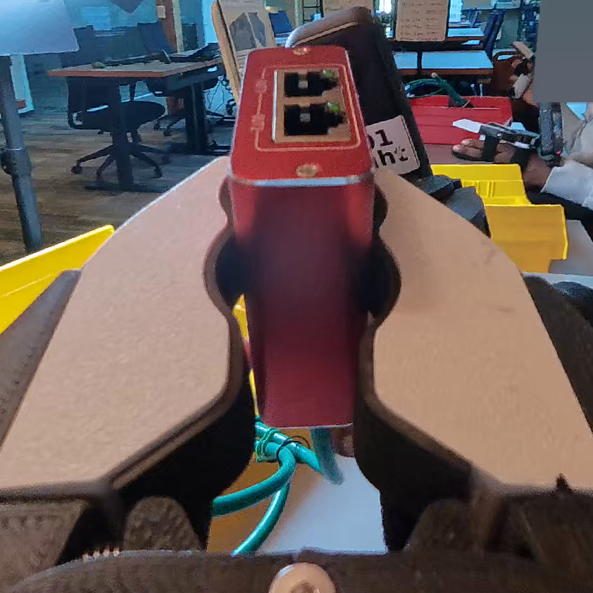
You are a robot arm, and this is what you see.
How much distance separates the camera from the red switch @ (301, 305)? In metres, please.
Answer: It's roughly 0.108 metres from the lens.
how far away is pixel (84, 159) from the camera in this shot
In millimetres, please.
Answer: About 3995 millimetres.
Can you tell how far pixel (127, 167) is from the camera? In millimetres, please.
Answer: Roughly 3552 millimetres.
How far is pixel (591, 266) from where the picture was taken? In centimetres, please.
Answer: I'd say 74.9 centimetres.
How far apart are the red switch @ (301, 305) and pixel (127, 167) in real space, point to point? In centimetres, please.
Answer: Somewhere around 370.8 centimetres.
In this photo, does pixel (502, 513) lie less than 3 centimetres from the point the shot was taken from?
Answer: no
